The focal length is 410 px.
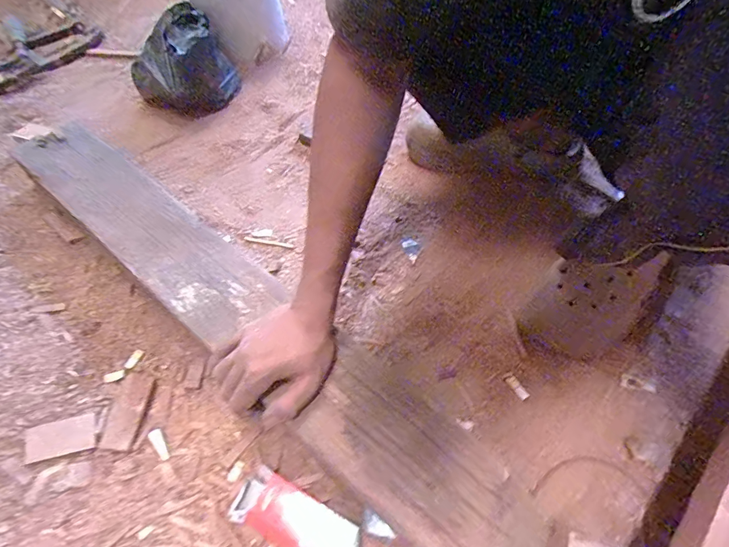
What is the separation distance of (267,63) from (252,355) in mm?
704

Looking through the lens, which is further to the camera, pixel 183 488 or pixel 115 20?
pixel 115 20

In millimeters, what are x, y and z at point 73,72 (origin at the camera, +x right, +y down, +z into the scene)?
(-597, -413, 836)

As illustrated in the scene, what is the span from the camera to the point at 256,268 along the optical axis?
19.65 inches

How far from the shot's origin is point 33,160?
63.2 cm

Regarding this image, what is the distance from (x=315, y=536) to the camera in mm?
390

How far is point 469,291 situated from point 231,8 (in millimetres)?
711

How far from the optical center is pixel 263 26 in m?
0.857

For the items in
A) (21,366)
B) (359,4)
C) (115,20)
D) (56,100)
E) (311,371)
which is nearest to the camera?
(359,4)

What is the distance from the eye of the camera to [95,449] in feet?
1.483

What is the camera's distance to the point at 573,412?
0.470 m

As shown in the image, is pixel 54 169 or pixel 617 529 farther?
pixel 54 169

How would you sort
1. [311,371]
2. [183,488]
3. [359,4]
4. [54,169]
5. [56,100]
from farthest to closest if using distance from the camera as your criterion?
[56,100], [54,169], [183,488], [311,371], [359,4]

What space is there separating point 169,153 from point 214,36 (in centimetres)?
23.3

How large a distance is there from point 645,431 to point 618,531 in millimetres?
113

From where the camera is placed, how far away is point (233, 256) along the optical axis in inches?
19.96

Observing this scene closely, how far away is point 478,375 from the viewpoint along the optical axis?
49.3cm

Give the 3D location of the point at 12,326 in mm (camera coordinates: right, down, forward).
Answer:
(-456, 69, 528)

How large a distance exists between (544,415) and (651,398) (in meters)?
0.125

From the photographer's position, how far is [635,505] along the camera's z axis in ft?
1.352

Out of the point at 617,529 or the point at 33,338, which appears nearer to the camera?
the point at 617,529

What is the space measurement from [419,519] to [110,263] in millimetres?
542

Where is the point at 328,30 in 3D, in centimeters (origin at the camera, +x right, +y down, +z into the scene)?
(-8.5, -57.5, 96.3)
